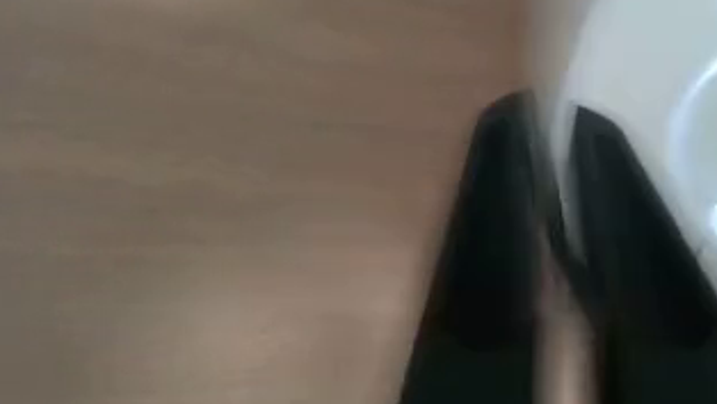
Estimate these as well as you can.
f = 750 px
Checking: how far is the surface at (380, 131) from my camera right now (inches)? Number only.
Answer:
5.7
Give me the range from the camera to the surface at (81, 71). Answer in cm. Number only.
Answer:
13.8
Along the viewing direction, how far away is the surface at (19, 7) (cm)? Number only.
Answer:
13.8
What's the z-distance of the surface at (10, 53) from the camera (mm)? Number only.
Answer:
136
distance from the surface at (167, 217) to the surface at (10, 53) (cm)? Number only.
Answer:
3.8
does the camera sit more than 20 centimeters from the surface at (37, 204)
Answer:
Nope.
